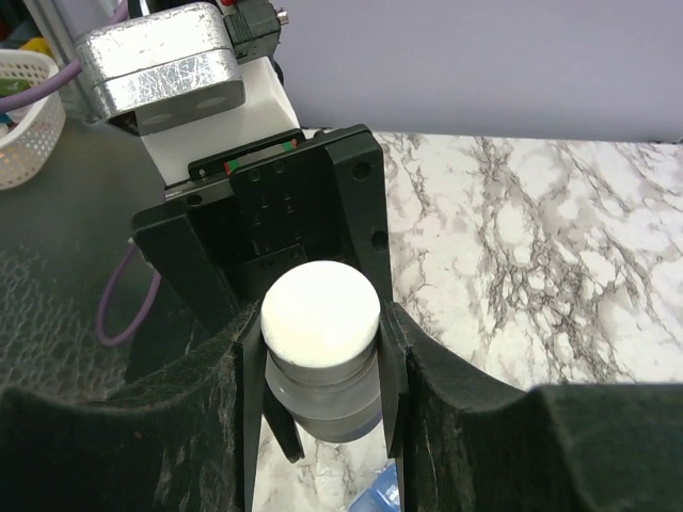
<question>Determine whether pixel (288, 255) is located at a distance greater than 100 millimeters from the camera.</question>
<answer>Yep</answer>
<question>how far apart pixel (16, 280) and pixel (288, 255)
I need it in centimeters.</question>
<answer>47.6</answer>
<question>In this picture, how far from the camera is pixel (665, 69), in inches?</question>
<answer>26.1</answer>
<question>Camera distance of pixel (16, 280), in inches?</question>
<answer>19.8</answer>
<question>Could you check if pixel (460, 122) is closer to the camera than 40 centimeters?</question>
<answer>Nope</answer>
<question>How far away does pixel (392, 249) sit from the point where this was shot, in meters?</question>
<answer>0.561</answer>
